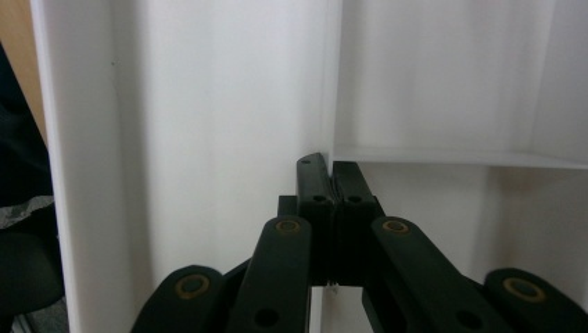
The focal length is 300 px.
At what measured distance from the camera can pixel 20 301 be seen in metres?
0.303

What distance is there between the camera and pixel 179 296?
0.052m

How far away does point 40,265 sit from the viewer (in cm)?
29.4

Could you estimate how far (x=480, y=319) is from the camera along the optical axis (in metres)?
0.048

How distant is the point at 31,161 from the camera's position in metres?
0.339

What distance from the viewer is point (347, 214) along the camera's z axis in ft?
0.258

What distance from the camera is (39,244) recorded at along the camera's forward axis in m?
0.289

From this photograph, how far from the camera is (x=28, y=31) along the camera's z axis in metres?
0.249

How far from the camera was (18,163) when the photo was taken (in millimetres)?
336
